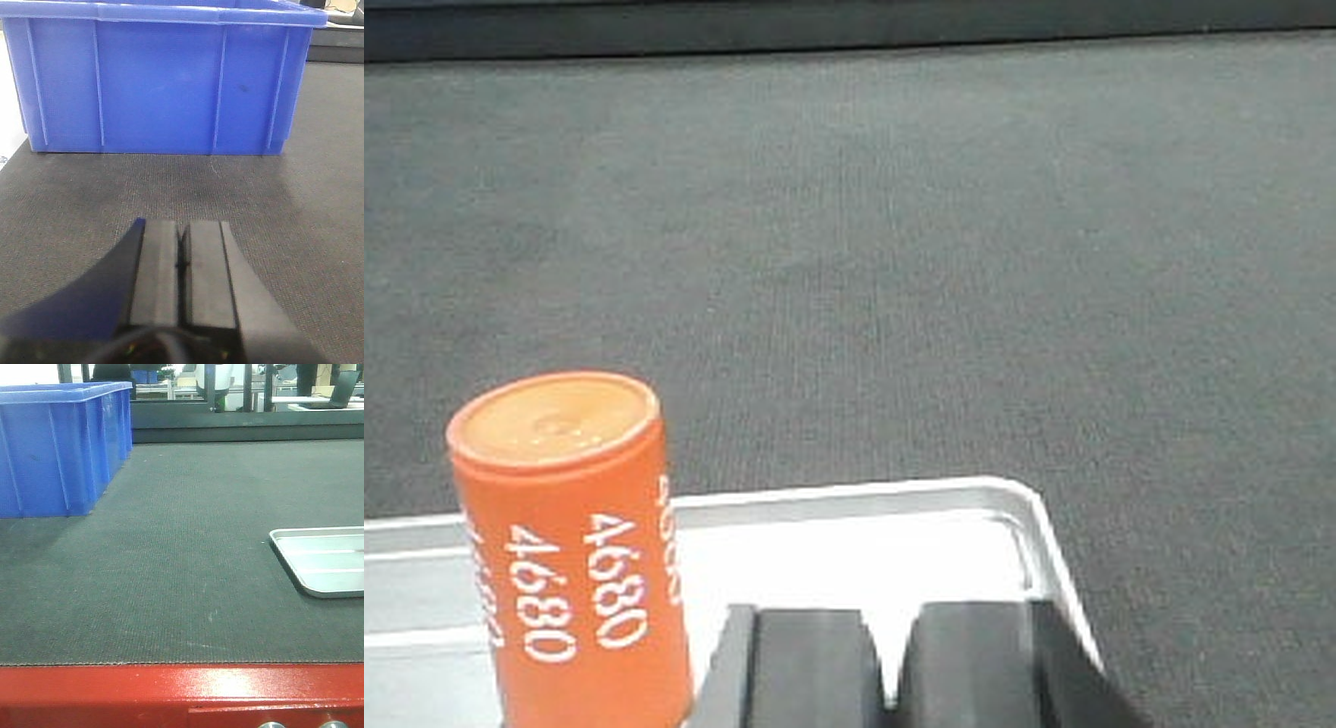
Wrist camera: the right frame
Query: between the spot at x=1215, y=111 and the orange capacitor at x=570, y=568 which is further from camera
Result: the spot at x=1215, y=111
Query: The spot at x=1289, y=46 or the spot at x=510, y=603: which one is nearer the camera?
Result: the spot at x=510, y=603
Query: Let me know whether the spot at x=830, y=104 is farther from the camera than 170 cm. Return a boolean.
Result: false
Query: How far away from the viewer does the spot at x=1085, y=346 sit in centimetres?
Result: approximately 50.9 cm
